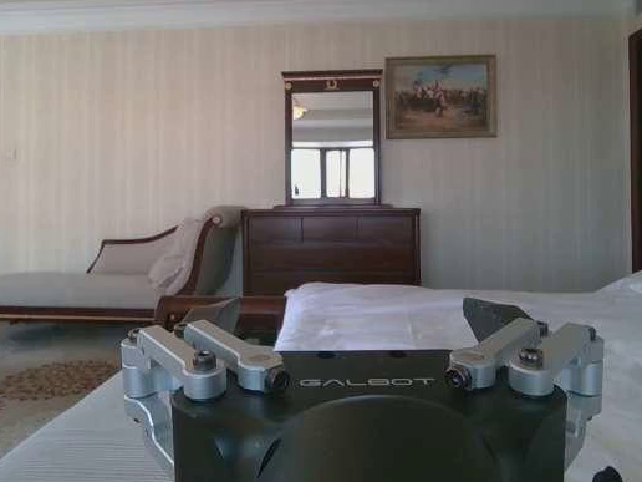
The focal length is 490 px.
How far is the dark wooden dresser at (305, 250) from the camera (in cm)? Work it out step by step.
True size ≈ 112.2 cm
Edges: (243, 250), (418, 250)
Size in pixels = 418 − 243 = 175 px
Distance from the camera = focal length × true size ÷ size in pixels = 490 × 112.2 ÷ 175 = 314.2 cm
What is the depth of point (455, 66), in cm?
356.8
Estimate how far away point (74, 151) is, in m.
3.731
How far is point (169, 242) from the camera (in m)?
3.571
